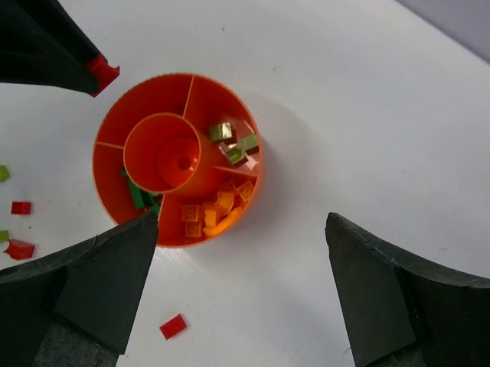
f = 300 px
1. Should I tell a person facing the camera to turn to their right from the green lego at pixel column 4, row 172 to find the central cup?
No.
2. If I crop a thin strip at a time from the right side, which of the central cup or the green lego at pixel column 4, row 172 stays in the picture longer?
The green lego.
